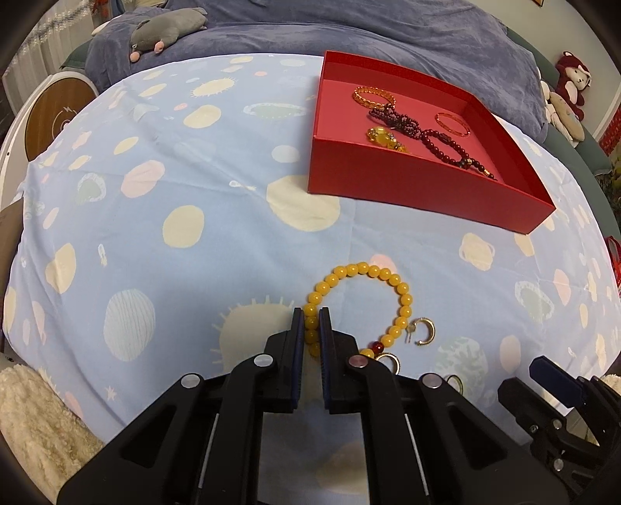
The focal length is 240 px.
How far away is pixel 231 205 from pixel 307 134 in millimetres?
104

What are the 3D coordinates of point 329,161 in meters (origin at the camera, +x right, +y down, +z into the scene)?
(0.011, -0.056, 0.140)

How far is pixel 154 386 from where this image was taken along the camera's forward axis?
98 mm

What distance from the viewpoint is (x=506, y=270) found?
0.510ft

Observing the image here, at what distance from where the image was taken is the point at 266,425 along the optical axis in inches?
3.85

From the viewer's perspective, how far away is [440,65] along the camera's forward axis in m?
0.637

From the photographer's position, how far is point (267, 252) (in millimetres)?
144

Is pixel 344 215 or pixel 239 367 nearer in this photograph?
pixel 239 367

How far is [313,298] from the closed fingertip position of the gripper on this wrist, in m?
0.010

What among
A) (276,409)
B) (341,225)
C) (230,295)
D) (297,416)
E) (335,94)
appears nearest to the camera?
(276,409)

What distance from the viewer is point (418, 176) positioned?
0.464 ft

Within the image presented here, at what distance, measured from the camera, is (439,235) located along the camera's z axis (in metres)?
0.163

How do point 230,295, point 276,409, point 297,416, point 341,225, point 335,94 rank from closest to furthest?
point 276,409 → point 297,416 → point 230,295 → point 341,225 → point 335,94

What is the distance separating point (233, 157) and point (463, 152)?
0.816ft

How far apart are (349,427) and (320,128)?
0.783 feet

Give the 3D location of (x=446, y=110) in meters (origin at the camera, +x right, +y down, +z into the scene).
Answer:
(0.215, -0.225, 0.286)

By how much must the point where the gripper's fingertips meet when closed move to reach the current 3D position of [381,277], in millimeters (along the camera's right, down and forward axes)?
(43, -19, 11)

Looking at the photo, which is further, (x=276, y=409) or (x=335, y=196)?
(x=335, y=196)

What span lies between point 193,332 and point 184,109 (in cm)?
25.8

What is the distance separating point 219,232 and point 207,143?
4.09 inches

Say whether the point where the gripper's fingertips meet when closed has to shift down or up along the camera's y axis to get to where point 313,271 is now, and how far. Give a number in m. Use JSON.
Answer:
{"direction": "up", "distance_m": 0.024}

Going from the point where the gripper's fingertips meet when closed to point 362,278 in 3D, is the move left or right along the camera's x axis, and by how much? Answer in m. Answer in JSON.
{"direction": "right", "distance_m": 0.031}

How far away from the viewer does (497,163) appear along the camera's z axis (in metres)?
0.223

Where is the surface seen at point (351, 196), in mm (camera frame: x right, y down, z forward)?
(29, -40, 167)

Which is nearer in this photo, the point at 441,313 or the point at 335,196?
the point at 441,313

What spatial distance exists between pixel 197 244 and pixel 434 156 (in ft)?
0.776

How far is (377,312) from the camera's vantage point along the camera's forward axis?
0.132 m
